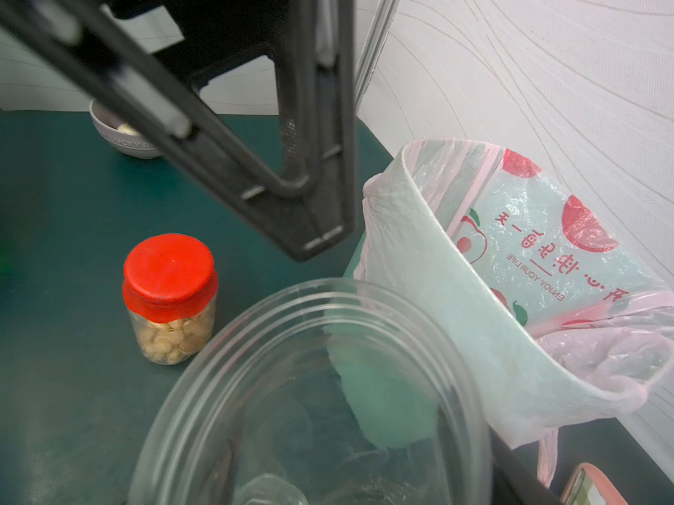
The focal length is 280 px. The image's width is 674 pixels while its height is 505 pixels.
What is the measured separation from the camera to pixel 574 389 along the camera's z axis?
0.465 ft

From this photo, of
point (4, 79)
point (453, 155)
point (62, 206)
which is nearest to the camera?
point (453, 155)

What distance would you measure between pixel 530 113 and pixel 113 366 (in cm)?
70.7

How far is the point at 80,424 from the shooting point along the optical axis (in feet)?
0.857

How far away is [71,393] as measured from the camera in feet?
0.889

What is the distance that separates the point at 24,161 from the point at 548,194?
25.95 inches

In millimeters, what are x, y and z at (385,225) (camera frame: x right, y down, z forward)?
(37, -19, 213)

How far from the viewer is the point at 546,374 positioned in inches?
5.69

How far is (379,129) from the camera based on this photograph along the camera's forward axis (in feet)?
2.565

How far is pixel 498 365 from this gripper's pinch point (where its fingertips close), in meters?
0.110

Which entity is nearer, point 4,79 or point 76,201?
point 76,201

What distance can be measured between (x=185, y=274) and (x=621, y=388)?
0.997 feet

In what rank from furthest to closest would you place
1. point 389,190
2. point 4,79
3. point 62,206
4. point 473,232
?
1. point 4,79
2. point 62,206
3. point 473,232
4. point 389,190

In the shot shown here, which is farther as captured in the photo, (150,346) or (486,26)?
(486,26)

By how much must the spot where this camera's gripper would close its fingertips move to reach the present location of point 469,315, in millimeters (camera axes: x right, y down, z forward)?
(75, -15, 67)

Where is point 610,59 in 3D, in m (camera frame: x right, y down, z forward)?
(0.409, -0.269, 0.415)

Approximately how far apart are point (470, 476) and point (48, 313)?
1.330 ft

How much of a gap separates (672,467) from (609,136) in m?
0.513

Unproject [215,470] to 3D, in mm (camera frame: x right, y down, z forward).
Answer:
(-35, 58, 82)

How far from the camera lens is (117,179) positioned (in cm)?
42.6

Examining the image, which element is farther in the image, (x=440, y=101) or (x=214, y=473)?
(x=440, y=101)

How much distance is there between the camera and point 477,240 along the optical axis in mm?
338

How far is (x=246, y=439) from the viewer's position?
13.7cm

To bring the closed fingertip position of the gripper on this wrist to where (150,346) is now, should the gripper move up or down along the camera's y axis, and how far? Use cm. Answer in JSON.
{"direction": "down", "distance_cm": 3.6}

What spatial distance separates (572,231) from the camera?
0.916ft

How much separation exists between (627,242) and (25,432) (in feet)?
2.524

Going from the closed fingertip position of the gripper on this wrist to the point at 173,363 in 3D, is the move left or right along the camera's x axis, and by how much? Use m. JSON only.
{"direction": "left", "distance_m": 0.177}
